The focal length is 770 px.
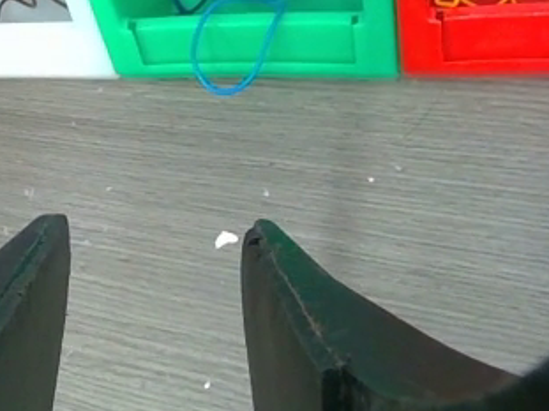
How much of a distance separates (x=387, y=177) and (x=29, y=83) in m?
0.185

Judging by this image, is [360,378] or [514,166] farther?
[514,166]

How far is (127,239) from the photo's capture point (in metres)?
0.353

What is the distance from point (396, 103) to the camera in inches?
12.73

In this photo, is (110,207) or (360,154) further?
(110,207)

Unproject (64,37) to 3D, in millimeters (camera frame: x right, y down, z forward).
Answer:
(-92, -73, 320)

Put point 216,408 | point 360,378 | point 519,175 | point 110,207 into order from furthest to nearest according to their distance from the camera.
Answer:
point 110,207
point 216,408
point 519,175
point 360,378

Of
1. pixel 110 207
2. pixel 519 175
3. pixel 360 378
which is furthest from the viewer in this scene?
pixel 110 207

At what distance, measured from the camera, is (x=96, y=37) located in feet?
1.030

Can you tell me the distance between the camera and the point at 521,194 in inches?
12.12

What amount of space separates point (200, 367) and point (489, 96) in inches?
6.51

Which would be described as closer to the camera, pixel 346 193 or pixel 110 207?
pixel 346 193

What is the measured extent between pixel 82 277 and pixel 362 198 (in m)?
0.136

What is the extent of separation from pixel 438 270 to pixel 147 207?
0.130 m

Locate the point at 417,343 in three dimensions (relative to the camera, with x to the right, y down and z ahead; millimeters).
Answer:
(15, 15, 89)

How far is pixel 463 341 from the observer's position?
0.310 metres

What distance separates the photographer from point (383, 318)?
0.098 m

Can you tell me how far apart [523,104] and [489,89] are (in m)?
0.014

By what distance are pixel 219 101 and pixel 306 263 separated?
23.7cm

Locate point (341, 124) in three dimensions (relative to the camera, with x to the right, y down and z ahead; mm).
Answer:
(27, -35, 329)

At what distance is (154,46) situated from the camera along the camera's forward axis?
312mm

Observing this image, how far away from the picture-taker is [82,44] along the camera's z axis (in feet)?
1.046

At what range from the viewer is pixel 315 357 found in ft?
0.270
